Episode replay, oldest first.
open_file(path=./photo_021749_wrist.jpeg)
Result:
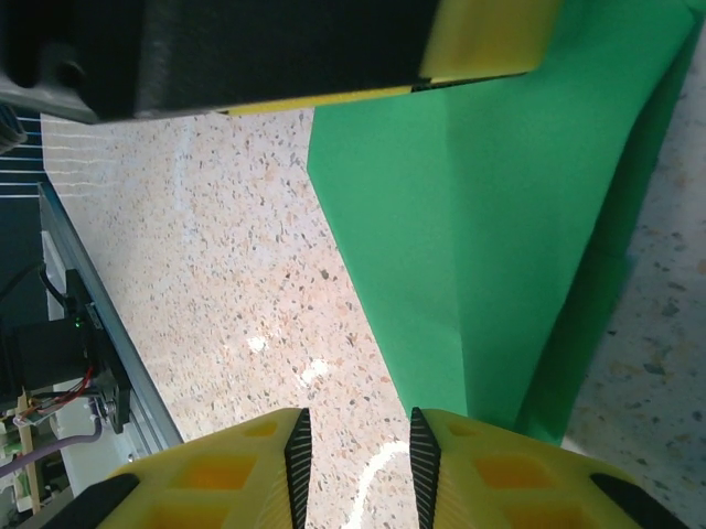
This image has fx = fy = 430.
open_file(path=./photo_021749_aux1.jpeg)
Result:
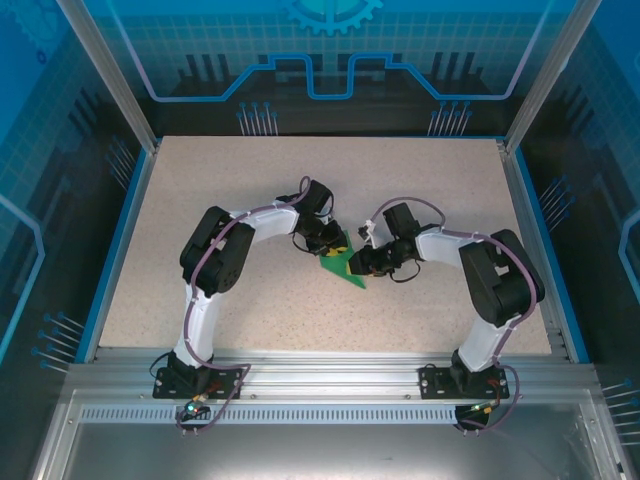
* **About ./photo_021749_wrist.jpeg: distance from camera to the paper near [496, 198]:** 9.7 centimetres
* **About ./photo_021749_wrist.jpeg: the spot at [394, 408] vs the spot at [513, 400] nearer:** the spot at [513, 400]
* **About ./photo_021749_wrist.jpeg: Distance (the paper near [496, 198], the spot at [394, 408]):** 7.2 centimetres
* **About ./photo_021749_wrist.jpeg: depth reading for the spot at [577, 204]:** 8.5 centimetres
